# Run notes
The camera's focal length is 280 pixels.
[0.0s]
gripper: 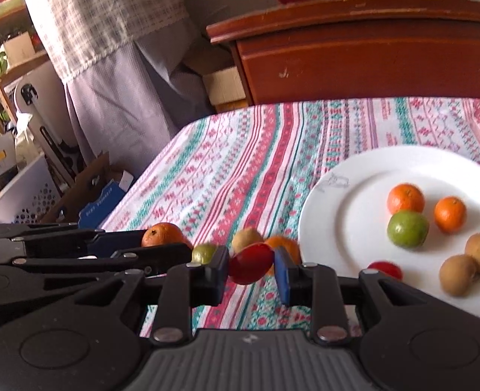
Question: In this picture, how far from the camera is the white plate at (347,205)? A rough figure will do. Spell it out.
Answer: twenty-four centimetres

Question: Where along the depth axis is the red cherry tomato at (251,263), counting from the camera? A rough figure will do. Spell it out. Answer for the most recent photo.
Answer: fourteen centimetres

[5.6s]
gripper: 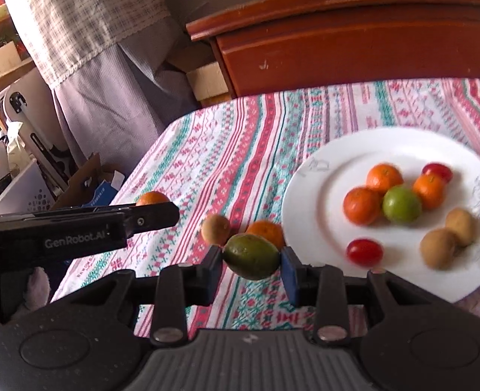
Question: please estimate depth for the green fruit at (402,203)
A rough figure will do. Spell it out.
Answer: eighteen centimetres

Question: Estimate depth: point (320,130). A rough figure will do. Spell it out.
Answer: thirty-two centimetres

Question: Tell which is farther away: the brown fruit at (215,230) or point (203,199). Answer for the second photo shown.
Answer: point (203,199)

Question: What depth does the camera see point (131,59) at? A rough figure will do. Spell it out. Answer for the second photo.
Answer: fifty-one centimetres

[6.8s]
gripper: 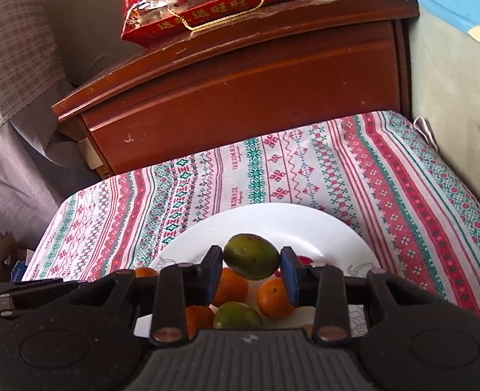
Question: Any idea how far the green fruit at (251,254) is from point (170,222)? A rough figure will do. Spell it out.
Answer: nineteen centimetres

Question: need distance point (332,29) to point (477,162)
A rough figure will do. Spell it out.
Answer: twenty-one centimetres

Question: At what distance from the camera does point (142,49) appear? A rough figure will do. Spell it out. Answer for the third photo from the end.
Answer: forty-nine centimetres

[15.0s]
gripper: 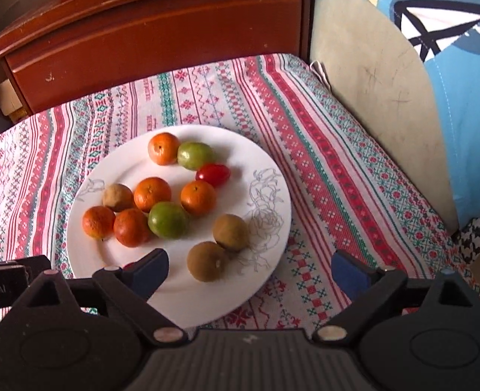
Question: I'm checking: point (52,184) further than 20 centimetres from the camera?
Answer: yes

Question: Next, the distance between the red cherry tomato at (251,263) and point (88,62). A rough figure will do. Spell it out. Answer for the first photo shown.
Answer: fifty-nine centimetres

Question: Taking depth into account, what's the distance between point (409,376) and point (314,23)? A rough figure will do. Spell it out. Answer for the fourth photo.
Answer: forty-three centimetres

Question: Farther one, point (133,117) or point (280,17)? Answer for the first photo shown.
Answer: point (133,117)

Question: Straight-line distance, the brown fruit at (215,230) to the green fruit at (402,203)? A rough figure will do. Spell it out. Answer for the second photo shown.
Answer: sixteen centimetres

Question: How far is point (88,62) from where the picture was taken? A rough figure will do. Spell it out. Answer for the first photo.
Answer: forty-nine centimetres

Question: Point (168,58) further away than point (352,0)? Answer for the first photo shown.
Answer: yes

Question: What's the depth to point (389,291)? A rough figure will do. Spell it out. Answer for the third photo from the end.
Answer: seven centimetres

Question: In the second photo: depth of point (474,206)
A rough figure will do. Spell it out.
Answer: seventeen centimetres

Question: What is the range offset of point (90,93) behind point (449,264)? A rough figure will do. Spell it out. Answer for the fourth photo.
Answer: sixteen centimetres

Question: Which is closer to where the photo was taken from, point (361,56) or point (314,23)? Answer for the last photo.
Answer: point (361,56)

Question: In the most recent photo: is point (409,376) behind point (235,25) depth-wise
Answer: no

